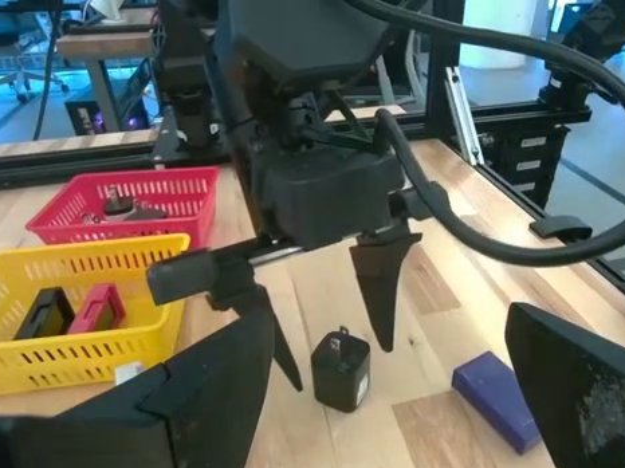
**Pick the item nearer the photo's right edge: the black charger cube @ (342, 353) or the blue block @ (484, 382)?**
the blue block

**Which way should I slide the crop box to centre the blue block @ (484, 382), right or left?**
right

